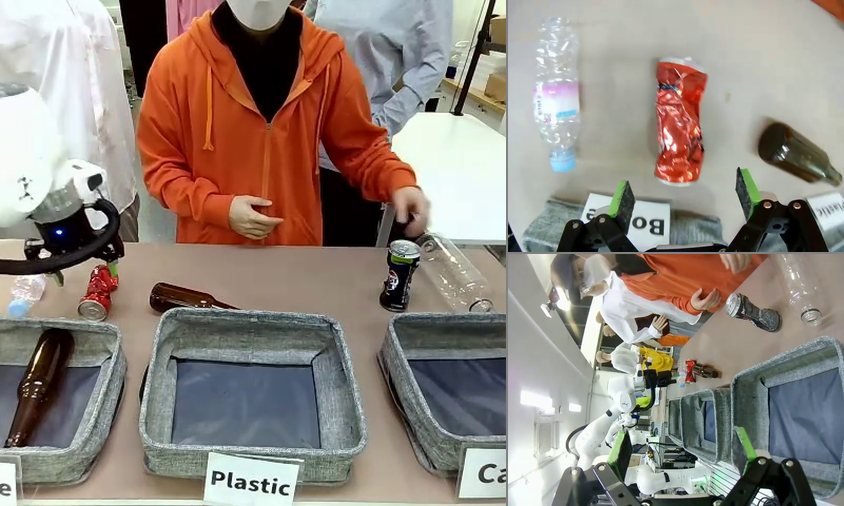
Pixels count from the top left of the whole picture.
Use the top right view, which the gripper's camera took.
How wide is the crushed red can at (680, 121), so I know how far to open the claw? Round it.
~0.04 m
The length of the crushed red can at (680, 121) is what? Round it.
~0.12 m
